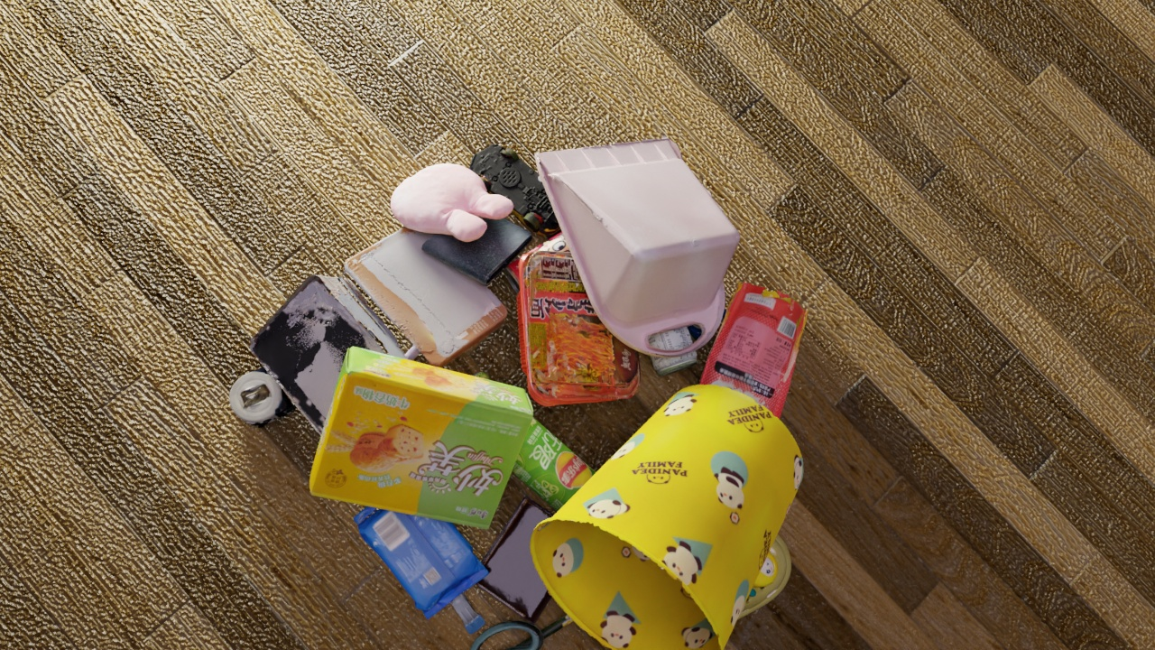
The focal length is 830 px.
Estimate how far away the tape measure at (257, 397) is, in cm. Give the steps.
Edges: (243, 374), (270, 421)
Physical size ≈ 6.7 cm
Apparent size = √((270 − 243)² + (421 − 374)²) = 54 px
Distance = focal length × physical size ÷ apparent size = 830 × 6.7 ÷ 54 = 103.0 cm
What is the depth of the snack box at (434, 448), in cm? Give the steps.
Edges: (327, 418), (514, 465)
Physical size ≈ 21.5 cm
Apparent size = √((514 − 327)² + (465 − 418)²) = 193 px
Distance = focal length × physical size ÷ apparent size = 830 × 21.5 ÷ 193 = 92.5 cm
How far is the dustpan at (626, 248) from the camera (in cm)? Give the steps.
Edges: (614, 144), (697, 350)
Physical size ≈ 28.0 cm
Apparent size = √((697 − 614)² + (350 − 144)²) = 222 px
Distance = focal length × physical size ÷ apparent size = 830 × 28.0 ÷ 222 = 104.7 cm
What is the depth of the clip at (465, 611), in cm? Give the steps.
Edges: (457, 595), (478, 630)
Physical size ≈ 4.9 cm
Apparent size = √((478 − 457)² + (630 − 595)²) = 41 px
Distance = focal length × physical size ÷ apparent size = 830 × 4.9 ÷ 41 = 99.2 cm
